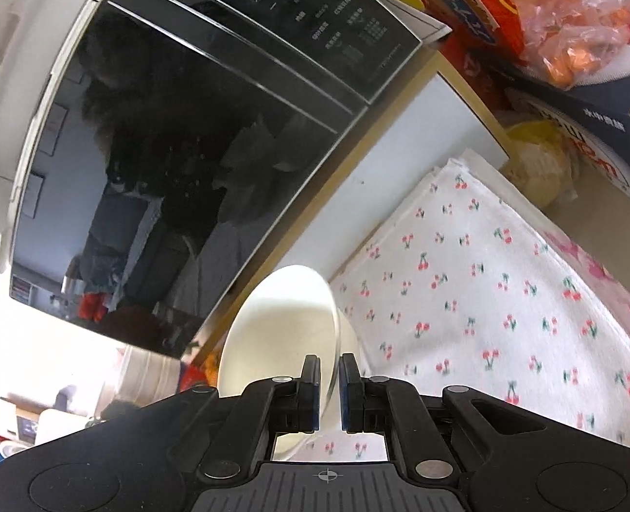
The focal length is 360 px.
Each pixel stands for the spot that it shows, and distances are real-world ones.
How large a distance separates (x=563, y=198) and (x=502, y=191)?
336mm

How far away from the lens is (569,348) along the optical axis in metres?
0.195

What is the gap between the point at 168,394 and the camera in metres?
0.431

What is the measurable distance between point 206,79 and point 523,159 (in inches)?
18.34

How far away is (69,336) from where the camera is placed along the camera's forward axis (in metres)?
0.376

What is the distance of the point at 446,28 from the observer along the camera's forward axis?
0.293 meters

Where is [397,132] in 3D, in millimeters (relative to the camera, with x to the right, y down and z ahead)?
(85, -129, 358)

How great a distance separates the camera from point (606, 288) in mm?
193

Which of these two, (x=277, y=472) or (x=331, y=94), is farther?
(x=331, y=94)

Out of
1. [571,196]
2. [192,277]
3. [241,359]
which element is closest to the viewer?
[241,359]

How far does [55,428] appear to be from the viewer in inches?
15.21

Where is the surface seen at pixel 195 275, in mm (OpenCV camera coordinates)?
(-123, 19, 359)

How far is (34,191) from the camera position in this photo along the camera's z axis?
0.256 m

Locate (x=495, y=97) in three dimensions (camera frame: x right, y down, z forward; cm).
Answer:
(32.8, -29.7, 56.7)

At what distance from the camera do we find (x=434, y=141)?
0.370 m

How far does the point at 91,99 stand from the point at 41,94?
56mm

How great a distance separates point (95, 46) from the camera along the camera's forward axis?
20.8 cm

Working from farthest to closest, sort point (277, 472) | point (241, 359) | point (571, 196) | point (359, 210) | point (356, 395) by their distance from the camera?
1. point (571, 196)
2. point (359, 210)
3. point (241, 359)
4. point (356, 395)
5. point (277, 472)

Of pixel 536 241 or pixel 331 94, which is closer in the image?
pixel 536 241

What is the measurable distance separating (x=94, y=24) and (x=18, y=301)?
31.0 cm

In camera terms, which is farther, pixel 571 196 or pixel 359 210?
pixel 571 196

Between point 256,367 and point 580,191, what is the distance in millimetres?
603

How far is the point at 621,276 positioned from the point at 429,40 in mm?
436
